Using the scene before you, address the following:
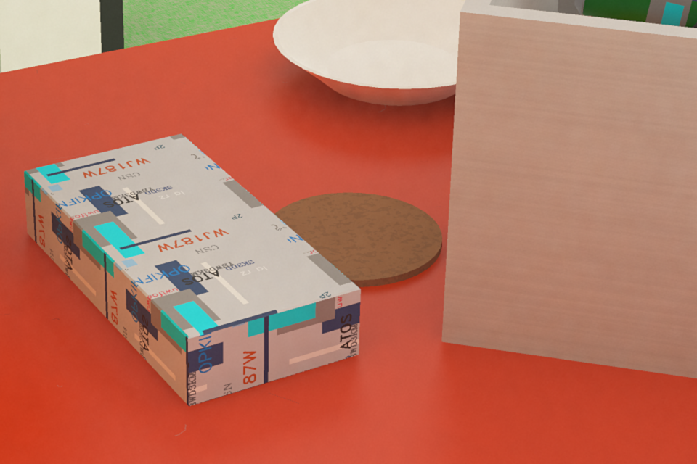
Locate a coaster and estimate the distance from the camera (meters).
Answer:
[367, 235], 1.072 meters

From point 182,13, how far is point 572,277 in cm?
250.6

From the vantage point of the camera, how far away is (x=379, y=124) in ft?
3.92

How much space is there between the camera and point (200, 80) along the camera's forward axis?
123.8 centimetres

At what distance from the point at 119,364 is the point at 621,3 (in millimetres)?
294

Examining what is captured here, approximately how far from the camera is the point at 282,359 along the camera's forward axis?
3.135 feet

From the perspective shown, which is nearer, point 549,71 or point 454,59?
point 549,71

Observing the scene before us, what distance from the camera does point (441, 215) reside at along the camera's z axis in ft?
3.61

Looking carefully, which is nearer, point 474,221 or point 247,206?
point 474,221

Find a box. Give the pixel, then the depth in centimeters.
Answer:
[192,267], 97.3 centimeters

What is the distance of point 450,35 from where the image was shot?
1.28 m

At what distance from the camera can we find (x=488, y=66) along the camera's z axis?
3.013 feet

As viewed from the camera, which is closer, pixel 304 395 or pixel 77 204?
pixel 304 395

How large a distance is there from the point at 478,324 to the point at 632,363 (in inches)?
2.90

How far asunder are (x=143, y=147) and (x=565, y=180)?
0.25m

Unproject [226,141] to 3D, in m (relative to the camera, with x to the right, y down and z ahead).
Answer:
(-0.068, -0.051, 1.170)

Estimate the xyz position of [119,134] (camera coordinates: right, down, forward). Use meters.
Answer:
(-0.129, -0.055, 1.174)

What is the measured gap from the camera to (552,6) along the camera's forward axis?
117.8cm

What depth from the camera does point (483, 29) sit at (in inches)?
35.85
